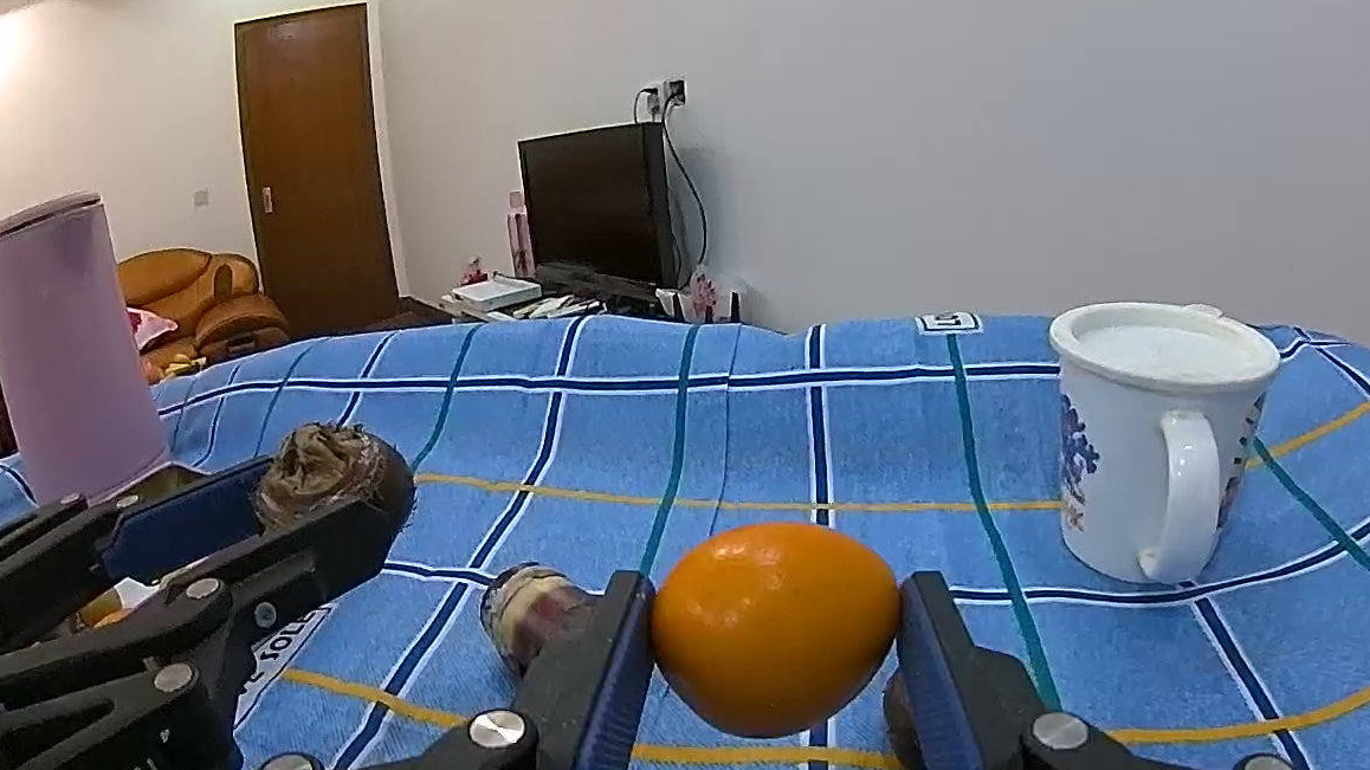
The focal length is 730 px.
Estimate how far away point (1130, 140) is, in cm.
104.5
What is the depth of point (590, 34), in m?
2.015
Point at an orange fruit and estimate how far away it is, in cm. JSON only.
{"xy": [776, 627], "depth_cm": 10.3}
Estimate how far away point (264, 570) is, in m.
0.113
